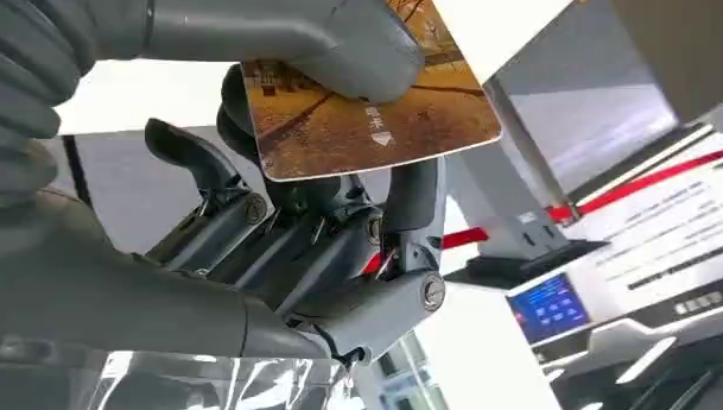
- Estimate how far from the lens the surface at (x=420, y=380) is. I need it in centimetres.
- 359.0 centimetres
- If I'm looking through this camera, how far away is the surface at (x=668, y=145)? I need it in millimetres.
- 5657 millimetres
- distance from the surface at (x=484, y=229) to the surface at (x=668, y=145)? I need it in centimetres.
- 523.2 centimetres
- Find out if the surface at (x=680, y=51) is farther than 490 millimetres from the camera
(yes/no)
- No
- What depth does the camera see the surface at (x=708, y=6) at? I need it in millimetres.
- 271 millimetres
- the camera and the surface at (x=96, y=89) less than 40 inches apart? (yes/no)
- Yes
